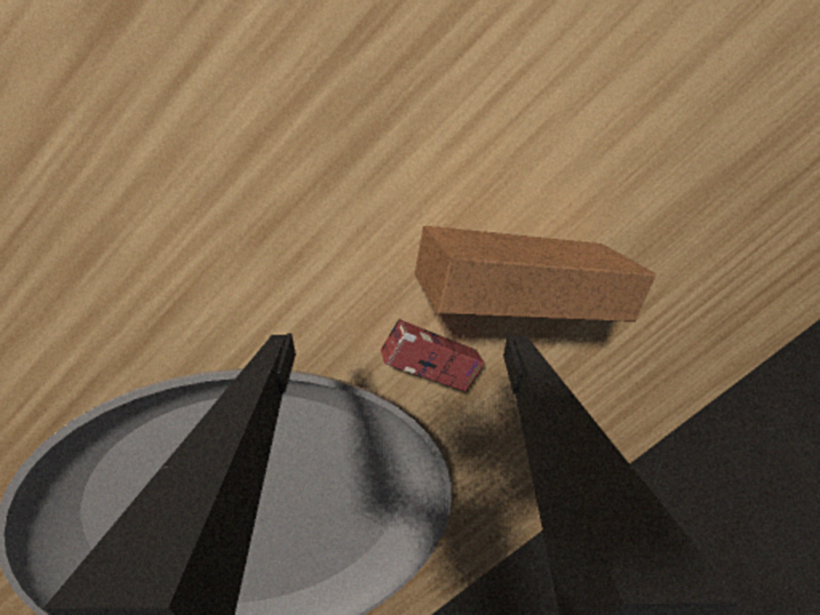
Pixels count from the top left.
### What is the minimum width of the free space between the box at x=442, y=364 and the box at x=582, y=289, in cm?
3

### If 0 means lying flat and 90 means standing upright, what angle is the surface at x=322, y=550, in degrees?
0

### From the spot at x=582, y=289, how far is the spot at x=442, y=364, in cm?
8

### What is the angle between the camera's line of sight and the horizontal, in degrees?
59

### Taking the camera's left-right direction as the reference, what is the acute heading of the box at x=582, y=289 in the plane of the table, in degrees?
10

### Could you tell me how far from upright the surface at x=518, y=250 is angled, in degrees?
0

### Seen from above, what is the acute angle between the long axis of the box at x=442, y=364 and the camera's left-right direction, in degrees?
30

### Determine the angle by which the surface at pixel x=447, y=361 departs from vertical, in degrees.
89

